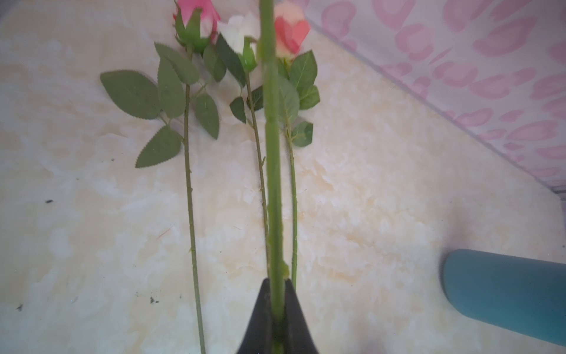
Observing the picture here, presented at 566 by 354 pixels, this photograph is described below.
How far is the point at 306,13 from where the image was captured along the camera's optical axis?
0.356 metres

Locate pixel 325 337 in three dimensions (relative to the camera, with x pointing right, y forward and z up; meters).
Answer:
(0.062, 0.246, -0.187)

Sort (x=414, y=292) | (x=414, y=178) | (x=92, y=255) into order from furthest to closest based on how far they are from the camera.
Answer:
(x=414, y=178), (x=414, y=292), (x=92, y=255)

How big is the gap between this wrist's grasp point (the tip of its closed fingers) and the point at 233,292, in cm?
15.1

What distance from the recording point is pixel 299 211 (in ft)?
0.876

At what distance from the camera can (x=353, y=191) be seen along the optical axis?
305mm

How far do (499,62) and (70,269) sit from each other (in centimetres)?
64.9

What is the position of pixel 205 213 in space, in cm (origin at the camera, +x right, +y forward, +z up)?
(-8.1, 22.6, -3.9)

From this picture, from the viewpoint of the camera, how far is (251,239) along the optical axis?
239 mm

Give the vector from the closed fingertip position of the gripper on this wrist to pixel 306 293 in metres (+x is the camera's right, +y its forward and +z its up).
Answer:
(0.040, 0.155, -0.086)

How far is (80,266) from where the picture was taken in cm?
18.2

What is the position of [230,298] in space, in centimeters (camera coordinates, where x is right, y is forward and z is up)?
(-5.0, 21.9, -12.5)

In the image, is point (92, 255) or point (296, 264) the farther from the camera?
point (296, 264)

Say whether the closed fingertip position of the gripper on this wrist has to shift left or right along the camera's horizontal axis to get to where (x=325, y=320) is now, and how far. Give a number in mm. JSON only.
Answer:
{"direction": "right", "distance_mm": 64}

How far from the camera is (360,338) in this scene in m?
0.262

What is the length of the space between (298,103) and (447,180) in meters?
0.346

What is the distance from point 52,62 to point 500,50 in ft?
2.032

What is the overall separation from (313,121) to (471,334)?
42.3 cm

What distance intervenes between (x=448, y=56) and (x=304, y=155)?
326mm

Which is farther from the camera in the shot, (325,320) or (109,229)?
(325,320)

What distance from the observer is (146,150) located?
217 mm

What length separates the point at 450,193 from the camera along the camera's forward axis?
1.259ft

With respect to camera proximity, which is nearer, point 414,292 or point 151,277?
point 151,277

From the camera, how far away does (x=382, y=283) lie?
29.0cm

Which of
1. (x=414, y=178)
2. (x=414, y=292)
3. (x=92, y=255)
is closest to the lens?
(x=92, y=255)

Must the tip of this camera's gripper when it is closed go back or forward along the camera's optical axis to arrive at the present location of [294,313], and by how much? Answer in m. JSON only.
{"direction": "back", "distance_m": 0.024}

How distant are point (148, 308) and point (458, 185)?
542 mm
